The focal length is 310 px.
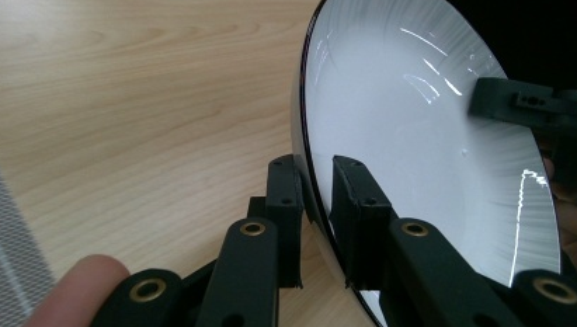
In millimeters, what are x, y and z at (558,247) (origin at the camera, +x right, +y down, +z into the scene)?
(150, 47, 169)

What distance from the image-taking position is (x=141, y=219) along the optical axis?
17.5 centimetres

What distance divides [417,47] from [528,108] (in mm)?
76

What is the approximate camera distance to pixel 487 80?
18.5 centimetres

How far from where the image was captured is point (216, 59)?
0.279m

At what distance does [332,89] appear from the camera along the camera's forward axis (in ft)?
0.473

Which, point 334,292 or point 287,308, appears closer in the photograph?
point 287,308

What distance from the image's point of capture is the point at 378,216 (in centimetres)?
7.4

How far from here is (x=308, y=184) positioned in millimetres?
91

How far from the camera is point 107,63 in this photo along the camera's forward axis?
21.9cm

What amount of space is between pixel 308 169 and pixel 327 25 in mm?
85

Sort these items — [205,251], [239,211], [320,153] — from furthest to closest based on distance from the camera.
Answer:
[239,211] → [205,251] → [320,153]

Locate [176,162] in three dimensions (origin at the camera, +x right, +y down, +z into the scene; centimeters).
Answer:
(-7.6, -0.1, 20.5)

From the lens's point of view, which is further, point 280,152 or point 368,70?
point 280,152

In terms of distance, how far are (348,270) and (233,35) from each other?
0.950ft

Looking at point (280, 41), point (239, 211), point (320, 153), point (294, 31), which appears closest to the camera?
point (320, 153)

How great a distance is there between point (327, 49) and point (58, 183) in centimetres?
15.9

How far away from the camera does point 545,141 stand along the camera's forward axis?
0.662 feet

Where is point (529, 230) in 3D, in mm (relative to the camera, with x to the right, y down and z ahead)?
(139, 39, 175)

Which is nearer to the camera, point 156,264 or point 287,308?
point 156,264

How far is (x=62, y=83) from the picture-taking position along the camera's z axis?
7.67 inches

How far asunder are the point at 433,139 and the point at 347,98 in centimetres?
6.4

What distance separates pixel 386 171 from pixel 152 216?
135 millimetres
